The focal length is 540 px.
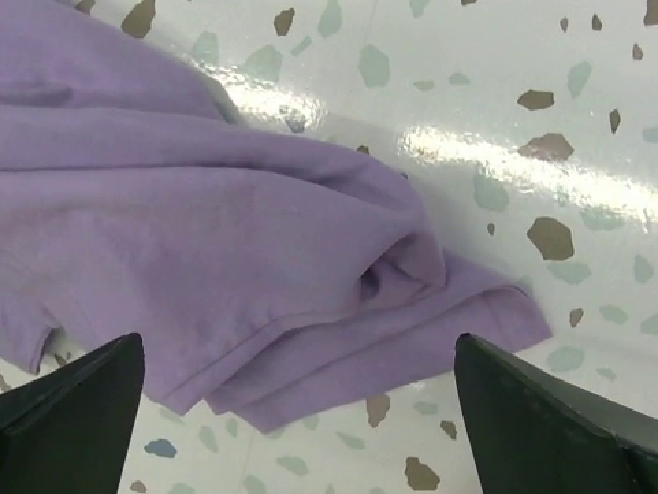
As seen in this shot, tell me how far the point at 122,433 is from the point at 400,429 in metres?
0.163

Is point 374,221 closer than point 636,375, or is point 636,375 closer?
point 374,221

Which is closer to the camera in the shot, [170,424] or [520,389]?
[520,389]

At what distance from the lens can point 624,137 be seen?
0.226 m

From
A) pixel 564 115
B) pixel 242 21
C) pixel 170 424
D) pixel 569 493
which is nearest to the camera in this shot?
pixel 569 493

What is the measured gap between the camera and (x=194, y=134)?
20.9 centimetres

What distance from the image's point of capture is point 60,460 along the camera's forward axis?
9.3 centimetres

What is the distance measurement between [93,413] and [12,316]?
19.7 cm

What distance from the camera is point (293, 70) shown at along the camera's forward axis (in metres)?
0.251

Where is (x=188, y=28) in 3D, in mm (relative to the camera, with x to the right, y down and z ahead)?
(-67, -104, 259)

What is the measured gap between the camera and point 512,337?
0.242 m

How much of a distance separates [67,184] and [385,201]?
0.412 ft

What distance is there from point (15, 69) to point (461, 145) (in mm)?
191

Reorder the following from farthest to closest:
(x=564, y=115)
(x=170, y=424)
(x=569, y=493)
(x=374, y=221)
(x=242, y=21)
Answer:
(x=170, y=424) → (x=242, y=21) → (x=564, y=115) → (x=374, y=221) → (x=569, y=493)

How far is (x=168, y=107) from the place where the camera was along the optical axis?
227 millimetres

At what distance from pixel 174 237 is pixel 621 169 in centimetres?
18.6

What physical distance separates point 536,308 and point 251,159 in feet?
0.453

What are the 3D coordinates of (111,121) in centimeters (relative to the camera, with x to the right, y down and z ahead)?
(-8.4, -4.9, 20.7)

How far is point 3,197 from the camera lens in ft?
0.695

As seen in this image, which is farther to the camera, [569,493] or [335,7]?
[335,7]

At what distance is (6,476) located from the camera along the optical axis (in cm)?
7.6

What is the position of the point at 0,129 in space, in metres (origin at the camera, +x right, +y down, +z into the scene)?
(-0.131, -0.047, 0.209)

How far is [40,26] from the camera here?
22.5cm
